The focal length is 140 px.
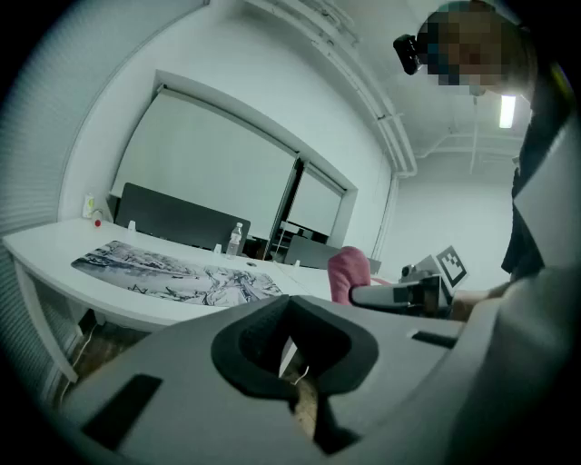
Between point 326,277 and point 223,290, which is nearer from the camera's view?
point 223,290

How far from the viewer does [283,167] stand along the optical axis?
1167 millimetres

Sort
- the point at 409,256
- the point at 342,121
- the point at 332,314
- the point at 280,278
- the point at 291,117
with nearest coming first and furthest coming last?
the point at 332,314
the point at 280,278
the point at 291,117
the point at 342,121
the point at 409,256

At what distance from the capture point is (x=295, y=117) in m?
0.979

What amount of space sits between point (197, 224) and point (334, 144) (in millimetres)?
1436

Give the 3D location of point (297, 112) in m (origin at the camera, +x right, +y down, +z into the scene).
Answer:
(0.069, -1.030, 0.979)

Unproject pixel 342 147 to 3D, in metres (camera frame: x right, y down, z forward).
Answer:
(0.594, -0.924, 1.342)

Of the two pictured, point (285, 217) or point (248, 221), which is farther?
point (285, 217)

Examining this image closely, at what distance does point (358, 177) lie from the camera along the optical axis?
156.9 centimetres

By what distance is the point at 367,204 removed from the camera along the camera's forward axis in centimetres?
178.1

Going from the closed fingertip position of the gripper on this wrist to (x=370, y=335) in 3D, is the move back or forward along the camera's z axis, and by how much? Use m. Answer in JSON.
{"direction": "back", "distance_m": 0.061}

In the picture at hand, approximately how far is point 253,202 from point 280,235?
414 millimetres

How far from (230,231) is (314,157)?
3.408 ft

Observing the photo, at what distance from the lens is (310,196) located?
4.773 feet

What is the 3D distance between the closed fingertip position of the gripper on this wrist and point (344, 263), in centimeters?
10.6

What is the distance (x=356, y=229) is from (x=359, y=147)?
1.090 metres

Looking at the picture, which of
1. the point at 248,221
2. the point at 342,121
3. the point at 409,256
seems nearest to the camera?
the point at 248,221

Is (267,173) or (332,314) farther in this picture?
(267,173)

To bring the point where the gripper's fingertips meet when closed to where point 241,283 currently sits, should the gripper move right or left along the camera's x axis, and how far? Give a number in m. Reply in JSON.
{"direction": "left", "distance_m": 0.217}

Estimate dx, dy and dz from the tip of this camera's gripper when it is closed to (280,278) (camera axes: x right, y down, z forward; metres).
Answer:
(-0.062, 0.226, 0.658)

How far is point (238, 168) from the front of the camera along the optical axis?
961 millimetres

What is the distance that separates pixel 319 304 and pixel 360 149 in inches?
80.92

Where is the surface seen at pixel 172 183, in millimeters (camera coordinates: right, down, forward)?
(-782, -318, 733)

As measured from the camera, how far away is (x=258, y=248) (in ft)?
4.446

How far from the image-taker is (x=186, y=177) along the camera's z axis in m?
0.777

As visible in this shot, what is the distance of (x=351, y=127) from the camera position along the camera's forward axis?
1398 mm

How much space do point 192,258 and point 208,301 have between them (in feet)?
1.113
